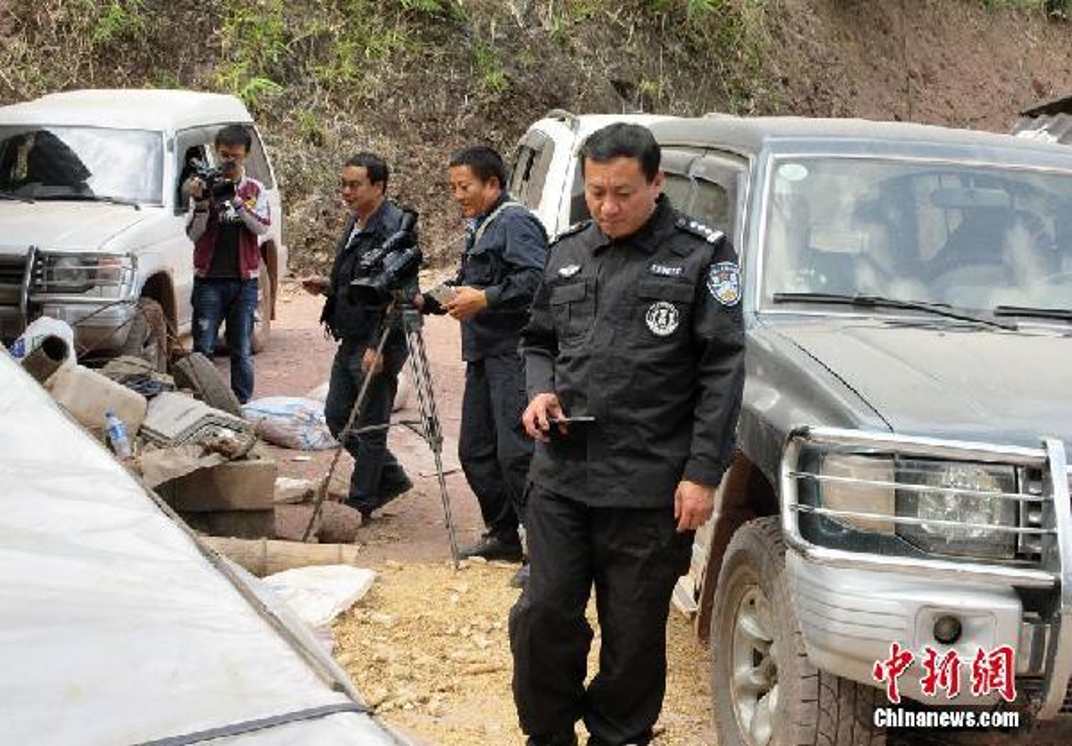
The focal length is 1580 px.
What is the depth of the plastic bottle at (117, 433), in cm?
686.1
